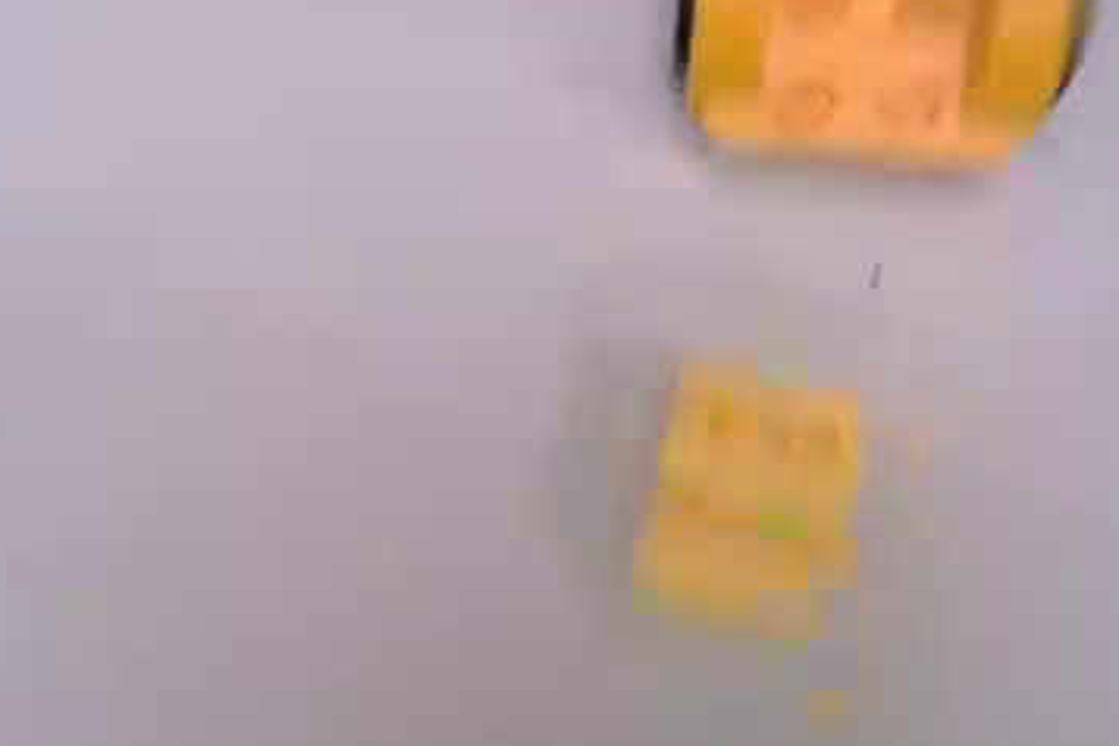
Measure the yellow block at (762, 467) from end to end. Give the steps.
Real span ~ 4.4 cm
Opposite edges: (730, 621), (781, 382)
Apparent span = sqrt((781 - 730)**2 + (621 - 382)**2) = 244 px
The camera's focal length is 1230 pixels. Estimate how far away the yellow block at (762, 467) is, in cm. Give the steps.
Depth = focal length * real span / apparent span = 1230 * 4.4 / 244 = 22.2 cm
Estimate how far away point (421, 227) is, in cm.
22.0
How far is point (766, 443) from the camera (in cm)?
20.5
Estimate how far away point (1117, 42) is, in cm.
19.6
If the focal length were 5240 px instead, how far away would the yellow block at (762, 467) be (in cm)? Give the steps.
Depth = focal length * real span / apparent span = 5240 * 4.4 / 244 = 94.5 cm
